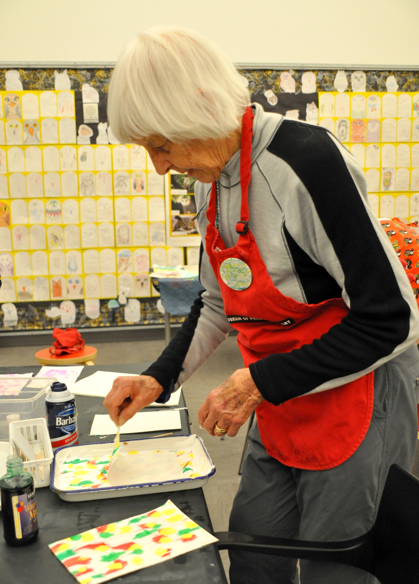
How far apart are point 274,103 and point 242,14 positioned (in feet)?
2.80

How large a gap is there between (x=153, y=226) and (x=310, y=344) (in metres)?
4.03

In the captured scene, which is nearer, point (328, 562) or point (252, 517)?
point (328, 562)

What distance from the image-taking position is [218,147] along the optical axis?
3.04ft

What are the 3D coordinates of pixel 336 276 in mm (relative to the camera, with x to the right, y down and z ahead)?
(216, -27, 824)

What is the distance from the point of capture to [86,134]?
4.53 m

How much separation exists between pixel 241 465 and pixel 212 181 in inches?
71.5

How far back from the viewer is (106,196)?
15.3 feet

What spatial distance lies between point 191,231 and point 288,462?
398 cm

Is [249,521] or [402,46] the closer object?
[249,521]

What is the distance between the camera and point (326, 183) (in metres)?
0.80

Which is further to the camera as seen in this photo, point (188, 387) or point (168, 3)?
point (168, 3)

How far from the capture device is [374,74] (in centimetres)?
473

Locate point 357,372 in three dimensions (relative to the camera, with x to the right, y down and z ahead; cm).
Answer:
(26, 14, 84)

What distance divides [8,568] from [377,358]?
2.17 feet

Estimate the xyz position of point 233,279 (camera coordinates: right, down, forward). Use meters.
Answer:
(0.05, -0.02, 0.96)

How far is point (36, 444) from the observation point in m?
1.04

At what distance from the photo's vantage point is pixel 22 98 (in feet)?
14.5

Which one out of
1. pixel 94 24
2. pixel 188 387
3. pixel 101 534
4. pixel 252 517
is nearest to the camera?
pixel 101 534

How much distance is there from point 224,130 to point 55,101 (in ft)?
13.5

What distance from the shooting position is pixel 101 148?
456cm

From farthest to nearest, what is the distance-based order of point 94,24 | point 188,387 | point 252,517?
point 94,24 → point 188,387 → point 252,517

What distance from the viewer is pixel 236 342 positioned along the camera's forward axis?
502cm
